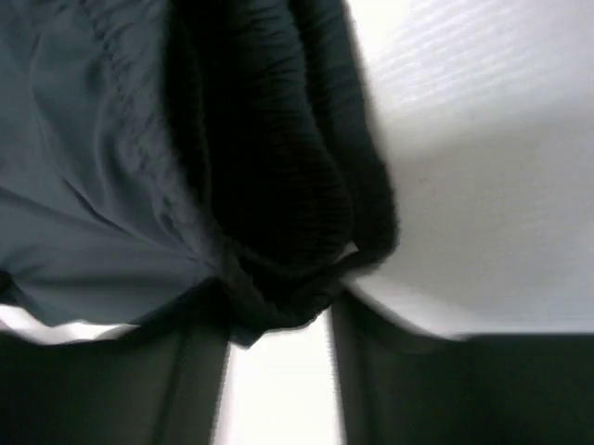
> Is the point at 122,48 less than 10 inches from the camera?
yes
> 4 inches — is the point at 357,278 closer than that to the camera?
no
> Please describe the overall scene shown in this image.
A dark, crumpled piece of fabric with gathered, ribbed-looking folds lies on a pale surface. Two blurred, dark gripper fingers are visible along the bottom edge, close to the lower part of the fabric. A soft shadow falls across the surface on the right.
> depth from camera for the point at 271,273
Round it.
roughly 5 inches
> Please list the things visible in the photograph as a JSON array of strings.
["dark fabric item", "pale surface", "two dark gripper fingers"]
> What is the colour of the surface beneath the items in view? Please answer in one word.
White
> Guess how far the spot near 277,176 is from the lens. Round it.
roughly 5 inches
